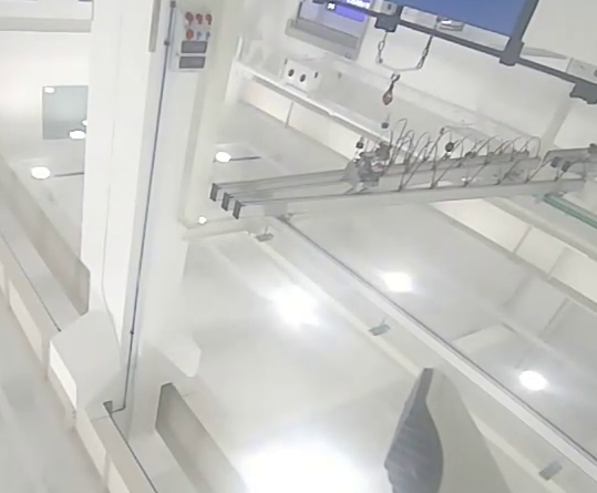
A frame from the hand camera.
**Question:** Is point (89,202) less than 10 metres from the camera? Answer in JSON.
**Answer:** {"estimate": true}

**Question:** Between point (73,60) and point (362,485), what's closest to the camera? Answer in JSON.
**Answer:** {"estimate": "point (362,485)"}

**Question:** Distance of point (350,491) from the lens in m? Answer in JSON.
**Answer:** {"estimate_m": 4.49}

**Question:** How far into the scene is point (497,327), counting from the camera in m? Answer in JSON.
**Answer:** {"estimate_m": 5.64}

**Question:** I need to know which is nearer the camera, point (288,6) or point (501,389). Answer in JSON.
**Answer:** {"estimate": "point (501,389)"}

**Question:** how far apart point (73,60) and point (497,327)
Measure in m. Answer in JSON.
**Answer:** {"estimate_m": 5.92}

